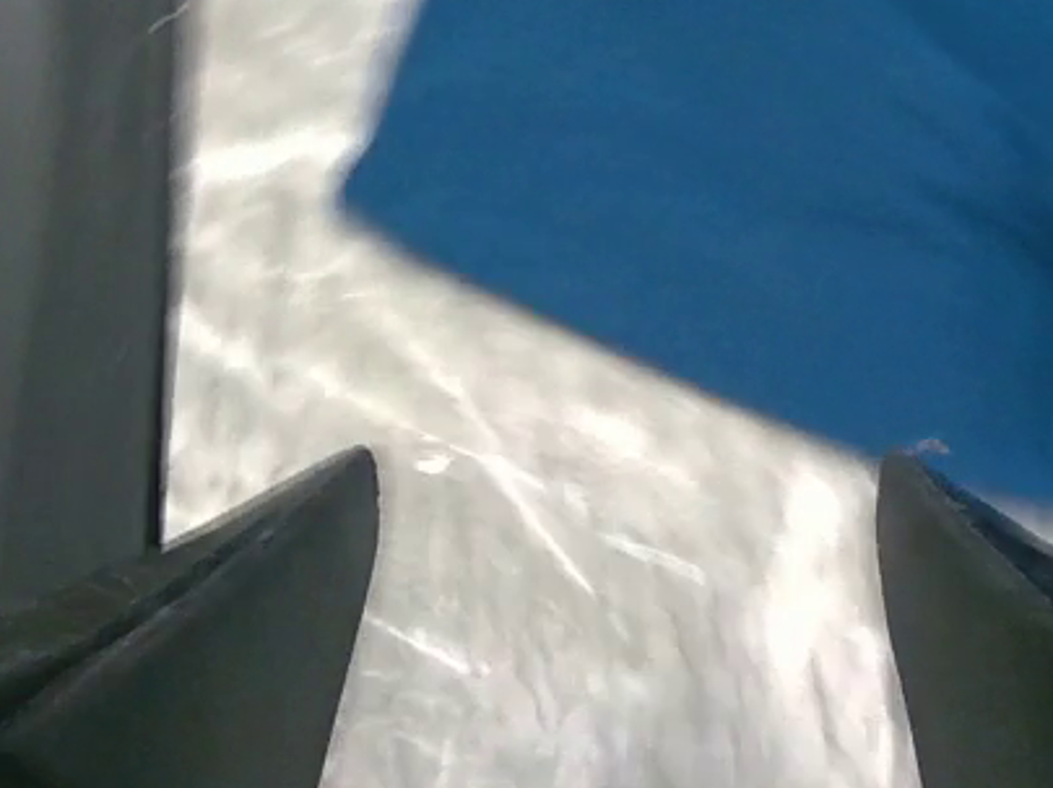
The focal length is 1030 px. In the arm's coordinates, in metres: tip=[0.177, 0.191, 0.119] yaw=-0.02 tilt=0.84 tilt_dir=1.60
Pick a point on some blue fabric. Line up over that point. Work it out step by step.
Blue fabric: at (958, 89)
Spot straight below the gripper: (667, 406)
Error right in the image: about 0.070 m
Error up in the image: about 0.078 m
Image right, in the arm's axes = (cos(yaw), sin(yaw)) = (cos(-0.02), sin(-0.02)) = (1.000, -0.020)
Image up, in the arm's axes = (-sin(yaw), cos(yaw)) = (0.020, 1.000)
Move = error right * image right + error up * image up = 0.070 * (1.000, -0.020) + 0.078 * (0.020, 1.000) = (0.072, 0.077) m
Goal = tip + move = (0.177, 0.191) + (0.072, 0.077) = (0.249, 0.268) m
Length of the move = sqrt(0.072^2 + 0.077^2) = 0.105 m
Already lined up (within 0.02 m)? 0.105 >= 0.02, so no
